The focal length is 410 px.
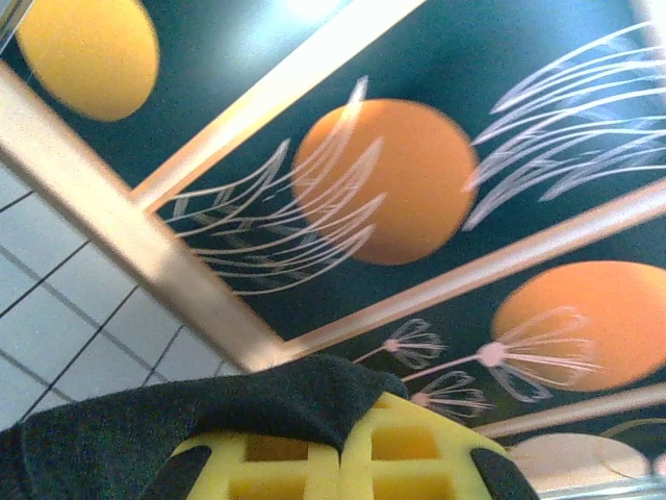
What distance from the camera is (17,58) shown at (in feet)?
1.658

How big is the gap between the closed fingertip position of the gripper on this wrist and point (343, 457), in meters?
0.032

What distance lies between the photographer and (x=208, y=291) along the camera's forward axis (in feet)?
2.229

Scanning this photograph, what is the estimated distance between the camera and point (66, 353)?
0.536 meters

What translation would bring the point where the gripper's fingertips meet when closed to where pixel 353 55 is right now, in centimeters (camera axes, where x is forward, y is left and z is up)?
(34.7, -2.3, 24.6)

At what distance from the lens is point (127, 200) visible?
60.2cm

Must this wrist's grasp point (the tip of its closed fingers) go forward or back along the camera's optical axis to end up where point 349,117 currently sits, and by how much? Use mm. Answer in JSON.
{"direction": "forward", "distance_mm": 385}

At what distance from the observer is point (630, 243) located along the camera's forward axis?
508 millimetres

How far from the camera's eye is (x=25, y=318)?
0.516 meters

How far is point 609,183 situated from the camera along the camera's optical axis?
18.53 inches

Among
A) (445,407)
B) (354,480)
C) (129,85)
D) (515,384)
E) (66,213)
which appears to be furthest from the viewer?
(445,407)

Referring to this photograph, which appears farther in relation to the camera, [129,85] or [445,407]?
[445,407]

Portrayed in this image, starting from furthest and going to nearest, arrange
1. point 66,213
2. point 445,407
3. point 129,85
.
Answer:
point 445,407
point 66,213
point 129,85

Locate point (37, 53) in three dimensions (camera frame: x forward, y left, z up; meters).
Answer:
(0.497, 0.357, 0.242)

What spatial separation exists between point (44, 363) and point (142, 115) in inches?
13.20

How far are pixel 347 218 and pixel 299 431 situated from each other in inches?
19.46

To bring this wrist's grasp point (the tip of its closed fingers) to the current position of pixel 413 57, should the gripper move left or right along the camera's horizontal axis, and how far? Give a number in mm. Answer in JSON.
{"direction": "right", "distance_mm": 86}

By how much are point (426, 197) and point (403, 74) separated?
0.151m

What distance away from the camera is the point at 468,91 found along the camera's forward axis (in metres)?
0.441

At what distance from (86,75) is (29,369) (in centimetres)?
36.6

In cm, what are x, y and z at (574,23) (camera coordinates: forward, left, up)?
(39.0, -23.4, 21.9)

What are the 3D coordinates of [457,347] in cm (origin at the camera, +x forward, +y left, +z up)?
(66.1, -20.3, -15.2)

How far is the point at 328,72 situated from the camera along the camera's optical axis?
0.455 meters

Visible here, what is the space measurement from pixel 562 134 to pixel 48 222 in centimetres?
68.3

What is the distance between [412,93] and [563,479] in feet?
2.722

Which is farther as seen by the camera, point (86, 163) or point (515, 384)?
point (515, 384)

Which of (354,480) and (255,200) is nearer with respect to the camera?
(354,480)
